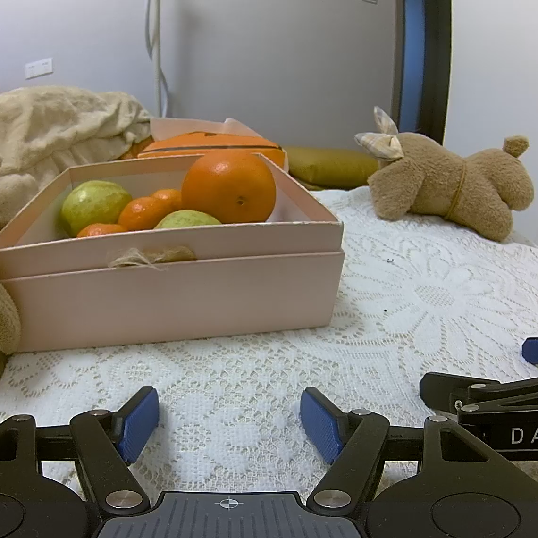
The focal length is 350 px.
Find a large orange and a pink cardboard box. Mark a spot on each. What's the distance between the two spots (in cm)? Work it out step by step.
Large orange: at (227, 184), depth ≈ 21.9 cm
Pink cardboard box: at (272, 275), depth ≈ 18.0 cm
Difference in the image plane ≈ 6.8 cm
Depth difference = 21.9 − 18.0 = 3.9 cm
Total distance = √(difference in the image plane² + depth difference²) = √(6.8² + 3.9²) = 7.8 cm
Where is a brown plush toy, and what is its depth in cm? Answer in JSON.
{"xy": [476, 190], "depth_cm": 32.3}
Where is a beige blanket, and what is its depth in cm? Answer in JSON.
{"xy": [46, 133], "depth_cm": 30.8}
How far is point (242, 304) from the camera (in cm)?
18.7
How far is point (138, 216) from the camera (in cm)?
25.4
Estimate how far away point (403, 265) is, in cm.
27.3
